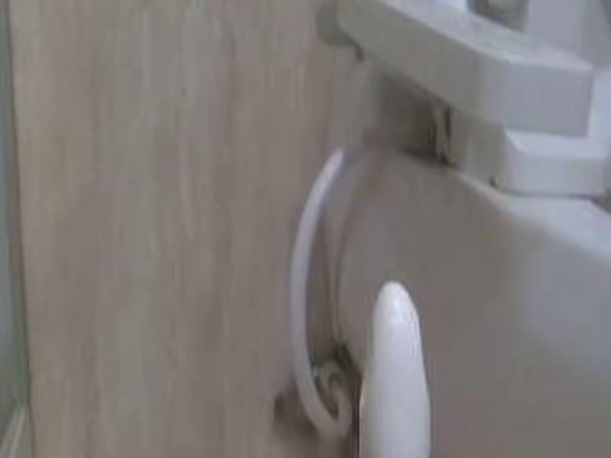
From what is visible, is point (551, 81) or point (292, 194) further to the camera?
point (292, 194)

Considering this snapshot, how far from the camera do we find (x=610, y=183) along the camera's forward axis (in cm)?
47.7

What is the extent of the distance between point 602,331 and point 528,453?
9.3cm

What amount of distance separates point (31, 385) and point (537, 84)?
0.722 m

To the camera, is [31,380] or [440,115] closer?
[440,115]

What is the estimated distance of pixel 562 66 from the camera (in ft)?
0.916

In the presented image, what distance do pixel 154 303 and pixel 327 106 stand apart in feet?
0.993

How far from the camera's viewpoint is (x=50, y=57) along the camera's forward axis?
0.717 meters

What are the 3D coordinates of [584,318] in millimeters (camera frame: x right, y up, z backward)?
(169, -41, -341)

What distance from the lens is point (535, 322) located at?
37.6cm

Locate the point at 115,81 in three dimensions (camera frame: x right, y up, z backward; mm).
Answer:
(-223, 129, -747)

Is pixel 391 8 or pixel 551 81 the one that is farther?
pixel 391 8

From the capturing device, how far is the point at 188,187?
2.587 feet

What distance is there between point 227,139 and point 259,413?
30.2 cm

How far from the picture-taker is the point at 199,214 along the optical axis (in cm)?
79.5

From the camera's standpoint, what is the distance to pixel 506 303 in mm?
402

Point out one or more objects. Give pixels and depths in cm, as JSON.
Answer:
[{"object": "toilet brush", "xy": [396, 411], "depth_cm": 17.8}]

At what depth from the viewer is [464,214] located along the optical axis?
0.452m
